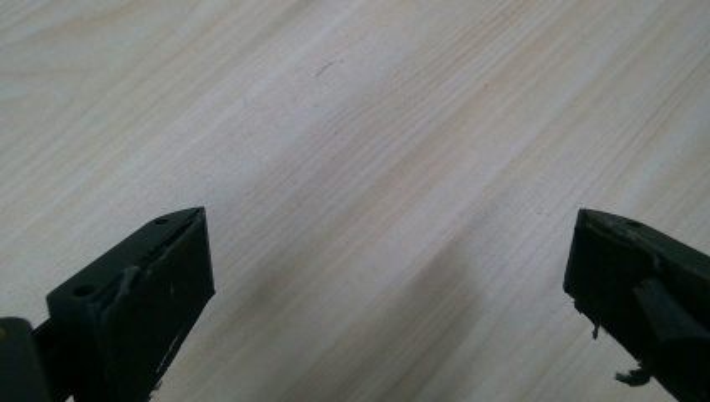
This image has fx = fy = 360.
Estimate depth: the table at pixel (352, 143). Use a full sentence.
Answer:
The camera is separated from the table at pixel (352, 143) by 0.133 meters.
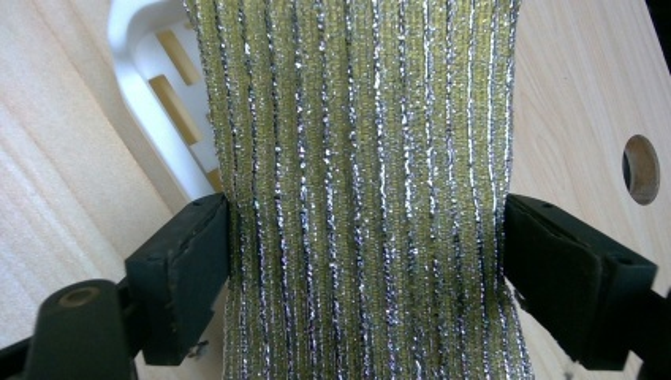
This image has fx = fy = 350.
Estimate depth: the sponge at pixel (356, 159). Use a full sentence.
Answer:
The camera is separated from the sponge at pixel (356, 159) by 0.076 meters.
